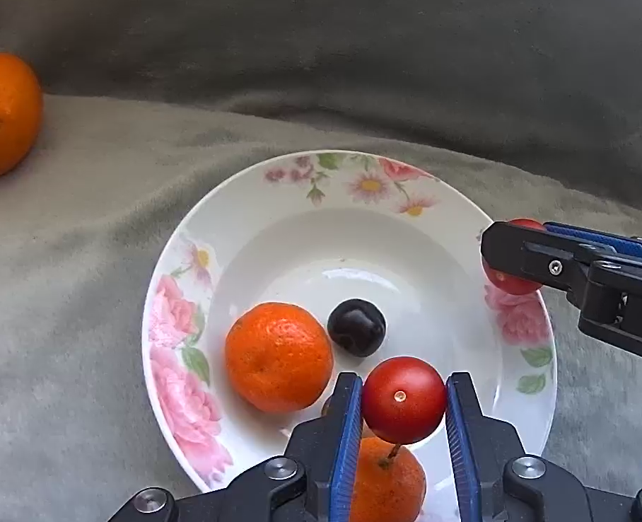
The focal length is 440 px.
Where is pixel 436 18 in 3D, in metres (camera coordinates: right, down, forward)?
(0.058, -0.135, 0.206)

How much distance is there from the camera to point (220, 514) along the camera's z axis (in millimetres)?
64

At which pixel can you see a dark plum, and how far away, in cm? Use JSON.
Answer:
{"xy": [357, 327], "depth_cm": 17.6}

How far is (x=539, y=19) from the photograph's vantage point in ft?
0.644

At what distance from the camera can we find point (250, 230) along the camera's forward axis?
0.189 meters

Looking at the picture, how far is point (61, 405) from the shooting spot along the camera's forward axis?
152 mm

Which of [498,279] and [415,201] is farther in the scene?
[415,201]

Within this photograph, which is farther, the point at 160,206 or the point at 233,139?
the point at 233,139

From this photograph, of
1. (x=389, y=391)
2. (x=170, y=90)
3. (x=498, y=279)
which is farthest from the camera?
(x=170, y=90)

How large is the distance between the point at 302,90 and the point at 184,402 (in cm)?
19.6

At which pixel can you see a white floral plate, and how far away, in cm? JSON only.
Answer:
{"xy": [300, 200], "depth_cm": 20.1}

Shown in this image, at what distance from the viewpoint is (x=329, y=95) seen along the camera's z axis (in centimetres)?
26.2

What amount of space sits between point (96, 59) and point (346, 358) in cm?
23.2

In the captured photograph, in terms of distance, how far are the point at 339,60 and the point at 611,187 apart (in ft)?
0.846

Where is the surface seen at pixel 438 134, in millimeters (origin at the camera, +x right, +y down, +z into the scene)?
(77, -86, 276)

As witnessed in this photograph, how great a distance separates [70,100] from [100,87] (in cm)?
2.3

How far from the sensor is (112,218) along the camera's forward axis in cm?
19.3

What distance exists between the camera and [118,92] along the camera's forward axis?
0.780ft

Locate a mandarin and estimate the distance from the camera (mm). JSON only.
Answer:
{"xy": [277, 357], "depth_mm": 147}

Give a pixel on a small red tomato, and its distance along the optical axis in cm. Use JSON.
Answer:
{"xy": [404, 399], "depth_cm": 10.4}

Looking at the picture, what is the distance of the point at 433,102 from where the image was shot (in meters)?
0.261
